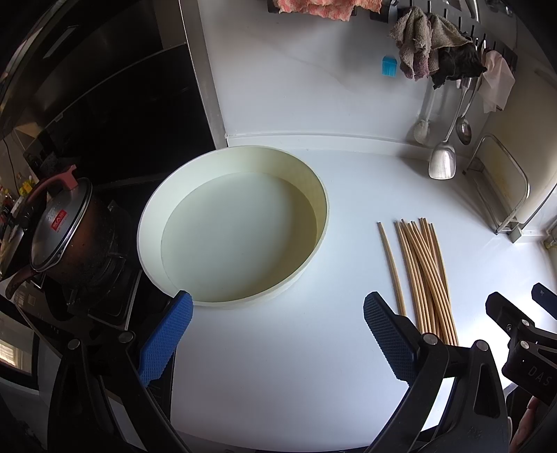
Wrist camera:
<question>Which one is deeper in the image, the spot at pixel <316, 293> or the spot at pixel <282, 200>?</question>
<answer>spot at pixel <282, 200></answer>
<question>Between the spot at pixel <285, 51> and the spot at pixel <316, 165>, what's closest to the camera?</question>
<answer>spot at pixel <285, 51></answer>
<question>Estimate, in the real 3D scene, the distance from the spot at pixel <282, 200> to the spot at pixel <430, 174>. Answer in cm.</question>
<answer>36.3</answer>
<question>How far is the spot at pixel <116, 130> from where the picture was taken (cm)?</question>
<answer>35.0</answer>
<question>is the spot at pixel <430, 174> further away than 20 cm from cam
Reply YES or NO.</question>
<answer>YES</answer>
